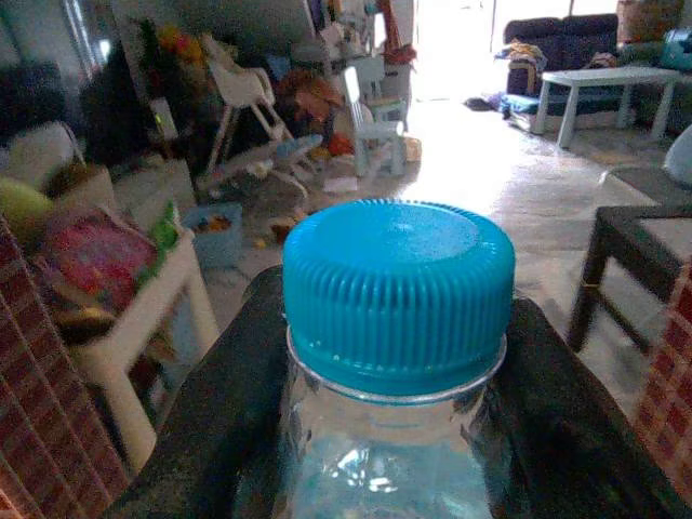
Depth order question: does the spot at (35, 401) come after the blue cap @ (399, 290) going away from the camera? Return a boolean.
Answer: true
